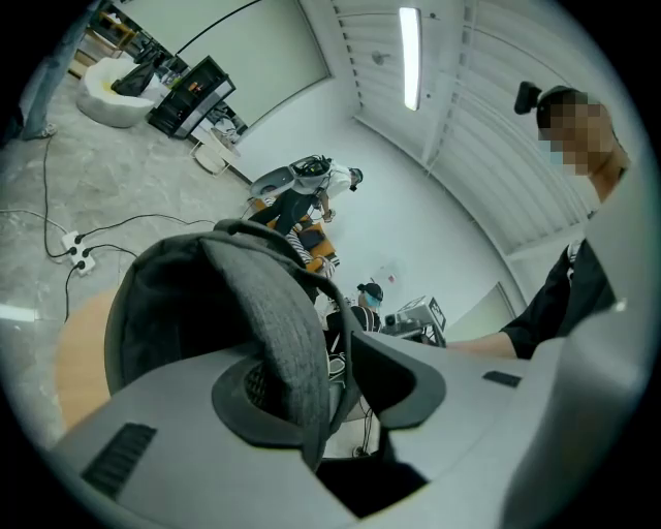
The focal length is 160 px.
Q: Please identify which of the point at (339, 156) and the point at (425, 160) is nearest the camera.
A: The point at (425, 160).
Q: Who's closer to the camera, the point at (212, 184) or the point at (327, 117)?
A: The point at (212, 184).
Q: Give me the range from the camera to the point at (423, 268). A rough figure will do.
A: 2.0 m.
